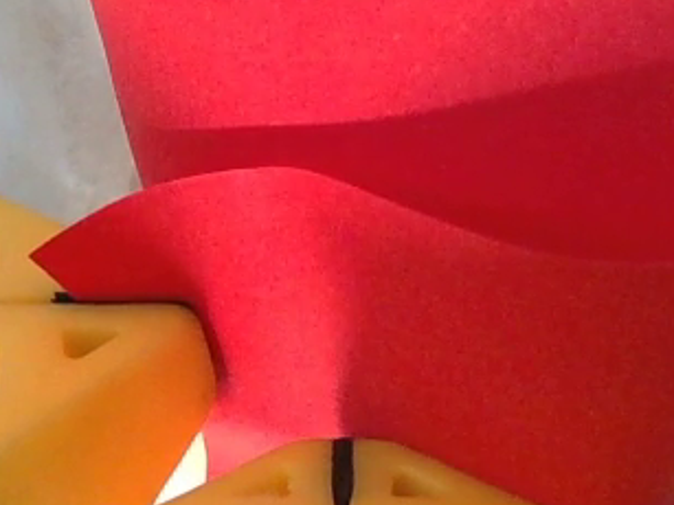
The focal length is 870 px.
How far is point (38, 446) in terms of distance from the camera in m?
0.084

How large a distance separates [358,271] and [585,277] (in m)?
0.024

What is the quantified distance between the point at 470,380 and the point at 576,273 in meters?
0.017

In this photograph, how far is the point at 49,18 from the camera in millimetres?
114

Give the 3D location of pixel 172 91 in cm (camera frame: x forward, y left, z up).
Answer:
(9.8, 1.9, 1.9)

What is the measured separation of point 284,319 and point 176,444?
2.2 centimetres

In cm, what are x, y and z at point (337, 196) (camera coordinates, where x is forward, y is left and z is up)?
(8.1, 0.0, 0.5)

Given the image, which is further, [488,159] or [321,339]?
[321,339]

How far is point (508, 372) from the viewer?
0.075 m

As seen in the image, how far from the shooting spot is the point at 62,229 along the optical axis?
0.333 ft

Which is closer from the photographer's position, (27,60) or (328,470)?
(328,470)

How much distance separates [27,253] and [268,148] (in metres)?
0.036

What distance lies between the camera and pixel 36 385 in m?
0.088

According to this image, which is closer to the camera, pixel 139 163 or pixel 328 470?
pixel 328 470

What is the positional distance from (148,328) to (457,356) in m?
0.038

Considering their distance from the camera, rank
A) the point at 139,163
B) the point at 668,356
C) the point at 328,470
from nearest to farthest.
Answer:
the point at 668,356
the point at 328,470
the point at 139,163

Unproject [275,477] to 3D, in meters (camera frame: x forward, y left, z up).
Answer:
(0.084, 0.006, -0.021)

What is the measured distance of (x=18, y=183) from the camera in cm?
13.6

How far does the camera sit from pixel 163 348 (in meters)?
0.097

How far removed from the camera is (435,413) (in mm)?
83

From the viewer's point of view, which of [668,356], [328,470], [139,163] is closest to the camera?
[668,356]

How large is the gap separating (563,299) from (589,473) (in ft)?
0.053

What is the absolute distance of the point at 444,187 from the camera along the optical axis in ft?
0.242
